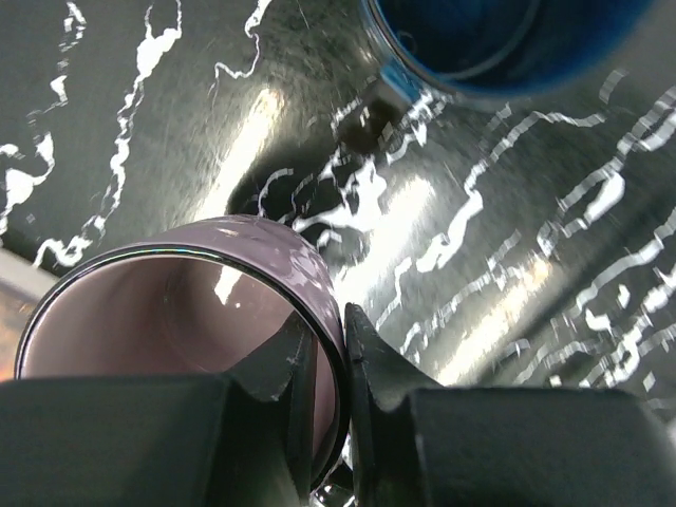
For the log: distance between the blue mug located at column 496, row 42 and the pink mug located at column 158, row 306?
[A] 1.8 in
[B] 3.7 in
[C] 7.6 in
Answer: [C]
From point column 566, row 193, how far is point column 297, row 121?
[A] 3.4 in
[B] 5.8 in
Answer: [B]
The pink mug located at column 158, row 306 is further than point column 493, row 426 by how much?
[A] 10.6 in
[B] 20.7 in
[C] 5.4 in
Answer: [C]
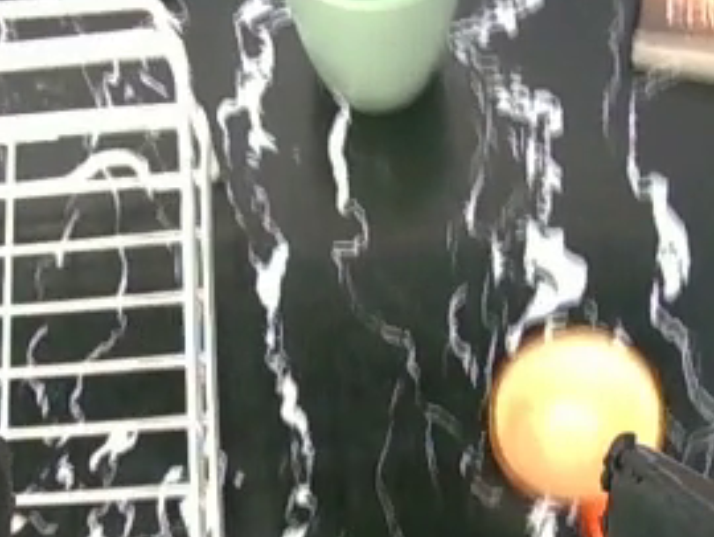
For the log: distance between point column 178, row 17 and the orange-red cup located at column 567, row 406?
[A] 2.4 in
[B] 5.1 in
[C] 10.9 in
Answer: [C]
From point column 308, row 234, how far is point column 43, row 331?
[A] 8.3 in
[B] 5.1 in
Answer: [B]
